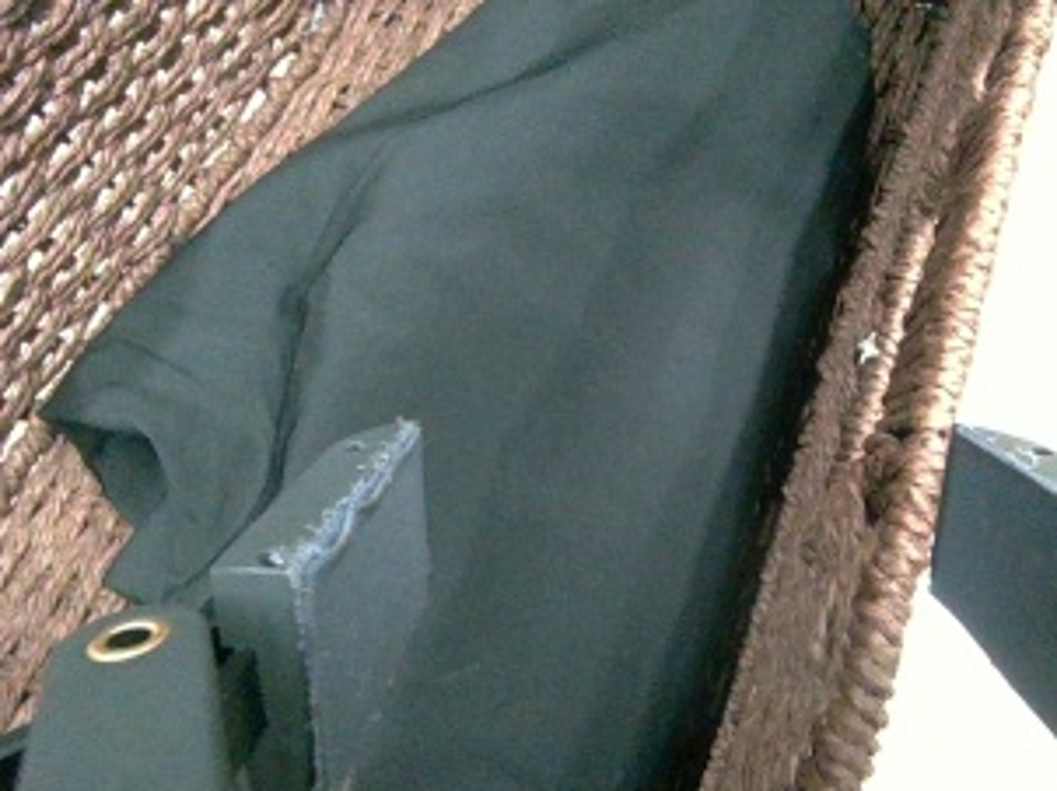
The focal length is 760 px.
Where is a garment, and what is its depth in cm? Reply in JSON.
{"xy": [526, 271], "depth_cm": 21.8}
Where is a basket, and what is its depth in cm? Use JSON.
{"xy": [82, 117], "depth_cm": 23.7}
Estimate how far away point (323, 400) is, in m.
0.20
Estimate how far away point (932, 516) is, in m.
0.12
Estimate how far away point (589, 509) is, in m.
0.21
